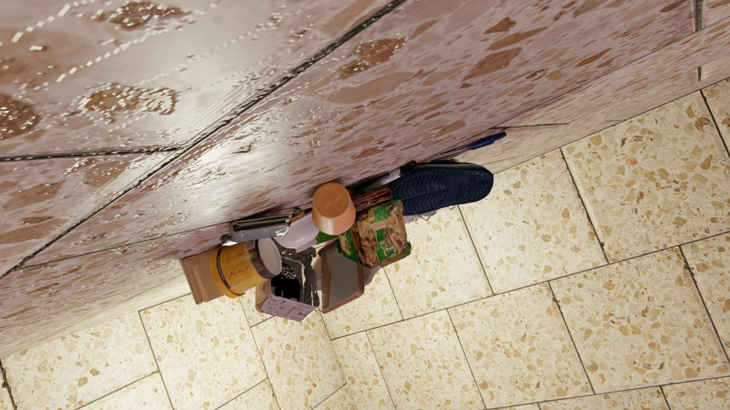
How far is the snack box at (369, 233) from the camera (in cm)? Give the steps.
Edges: (337, 244), (410, 244)
Real size across the line of sight ≈ 14.5 cm
Size in pixels = 410 − 337 = 73 px
Focal length ≈ 520 px
Distance = focal length × real size / size in pixels = 520 × 14.5 / 73 = 103.3 cm
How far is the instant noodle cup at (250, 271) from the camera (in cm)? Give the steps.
Edges: (211, 276), (281, 257)
Real size across the line of sight ≈ 15.4 cm
Size in pixels = √((281 − 211)² + (276 − 257)²) = 73 px
Distance = focal length × real size / size in pixels = 520 × 15.4 / 73 = 109.7 cm
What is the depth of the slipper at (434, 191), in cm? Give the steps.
Edges: (393, 197), (493, 174)
Real size across the line of sight ≈ 21.6 cm
Size in pixels = √((493 − 393)² + (197 − 174)²) = 103 px
Distance = focal length × real size / size in pixels = 520 × 21.6 / 103 = 109.0 cm
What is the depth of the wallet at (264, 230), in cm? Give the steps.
Edges: (230, 232), (290, 225)
Real size across the line of sight ≈ 10.5 cm
Size in pixels = √((290 − 230)² + (232 − 225)²) = 60 px
Distance = focal length × real size / size in pixels = 520 × 10.5 / 60 = 91.0 cm
